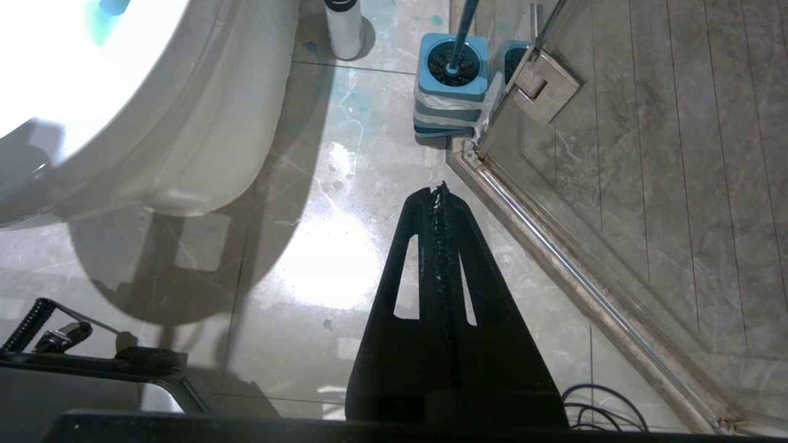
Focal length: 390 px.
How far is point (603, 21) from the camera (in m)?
0.334
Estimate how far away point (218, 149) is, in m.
0.513
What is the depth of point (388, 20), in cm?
80.4
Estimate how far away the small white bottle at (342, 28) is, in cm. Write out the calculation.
True size ≈ 6.2 cm
Opposite edges: (328, 31), (362, 26)
Apparent size = √((362 − 328)² + (31 − 26)²) = 34 px
Distance = focal length × true size / apparent size = 390 × 6.2 / 34 = 71.1 cm
